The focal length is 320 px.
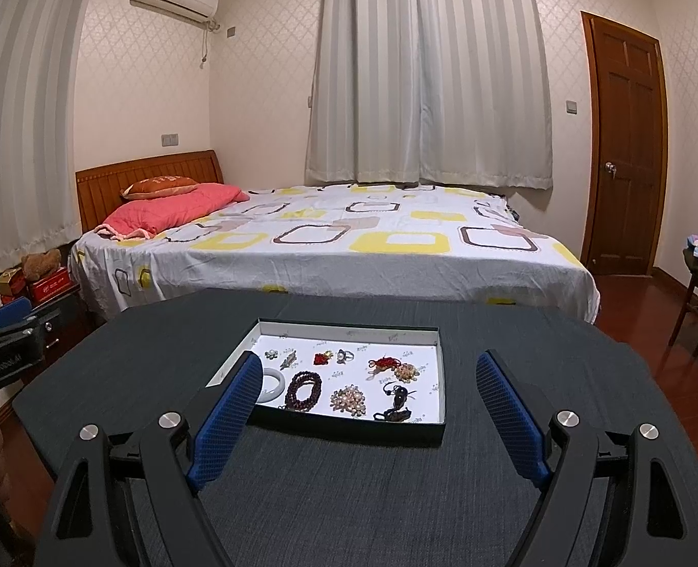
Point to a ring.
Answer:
[345, 355]

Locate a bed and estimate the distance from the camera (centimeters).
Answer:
(345,250), 79.9 centimeters

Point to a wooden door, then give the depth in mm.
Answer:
[626, 147], 1432 mm

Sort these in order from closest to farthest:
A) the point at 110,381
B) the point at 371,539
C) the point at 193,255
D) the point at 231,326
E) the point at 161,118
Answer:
the point at 371,539
the point at 110,381
the point at 231,326
the point at 193,255
the point at 161,118

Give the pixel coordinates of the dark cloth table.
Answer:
(370, 505)

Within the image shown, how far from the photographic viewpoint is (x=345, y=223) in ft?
3.598

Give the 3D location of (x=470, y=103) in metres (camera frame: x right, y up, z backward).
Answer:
(0.751, 1.131, -1.635)

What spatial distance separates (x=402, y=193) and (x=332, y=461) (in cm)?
166.3

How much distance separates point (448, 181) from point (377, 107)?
67.3 centimetres

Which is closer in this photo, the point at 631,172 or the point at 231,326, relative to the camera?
the point at 231,326

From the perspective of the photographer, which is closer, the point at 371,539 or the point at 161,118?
the point at 371,539

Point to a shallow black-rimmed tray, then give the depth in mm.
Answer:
(424, 436), 330 mm

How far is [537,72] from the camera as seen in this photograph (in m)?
1.427

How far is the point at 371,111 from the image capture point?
1.816 metres

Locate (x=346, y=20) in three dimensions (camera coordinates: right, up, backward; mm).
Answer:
(-53, 1797, -1603)

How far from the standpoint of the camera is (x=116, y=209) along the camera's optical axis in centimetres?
139.9

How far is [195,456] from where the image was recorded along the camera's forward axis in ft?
0.218

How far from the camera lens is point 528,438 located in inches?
2.64

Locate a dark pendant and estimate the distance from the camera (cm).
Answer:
[396, 403], 39.6 cm

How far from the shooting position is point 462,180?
184.5 cm

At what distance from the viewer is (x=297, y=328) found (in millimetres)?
557

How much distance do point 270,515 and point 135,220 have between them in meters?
1.459

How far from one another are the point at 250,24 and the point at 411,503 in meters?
2.884
